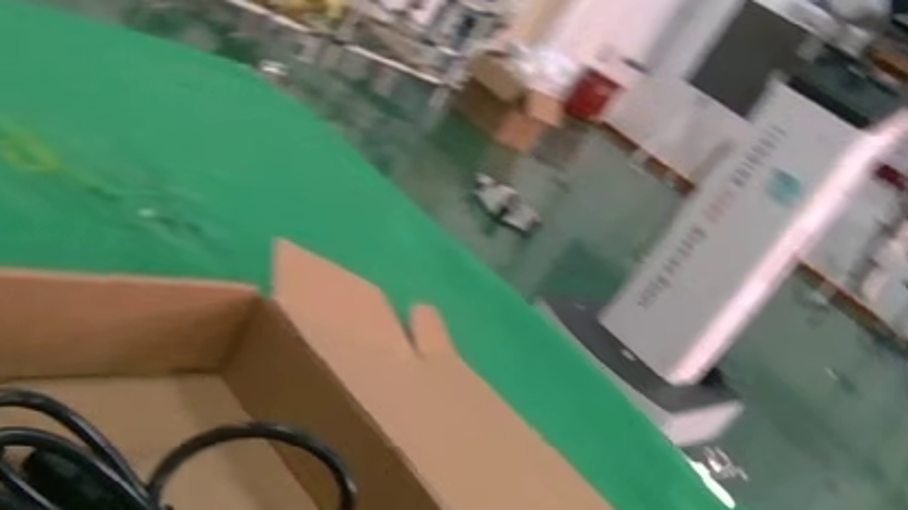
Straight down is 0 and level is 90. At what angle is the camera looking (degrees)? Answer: 71°.
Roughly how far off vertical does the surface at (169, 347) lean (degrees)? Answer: 6°.
